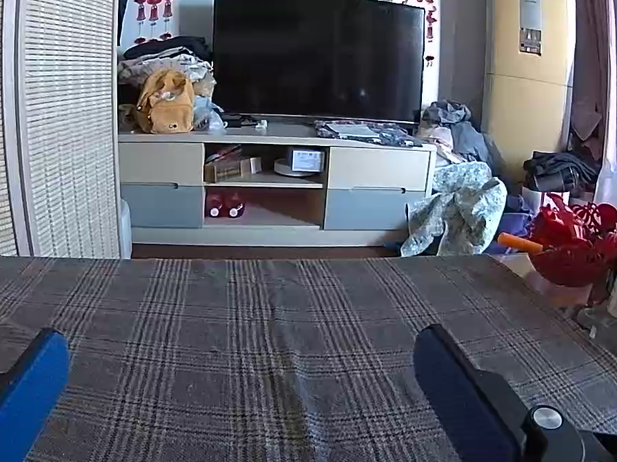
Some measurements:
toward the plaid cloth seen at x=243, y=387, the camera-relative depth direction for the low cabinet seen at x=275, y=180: closer
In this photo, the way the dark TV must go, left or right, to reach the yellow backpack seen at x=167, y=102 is left.
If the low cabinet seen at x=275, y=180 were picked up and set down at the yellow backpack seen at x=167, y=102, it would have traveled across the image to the left.
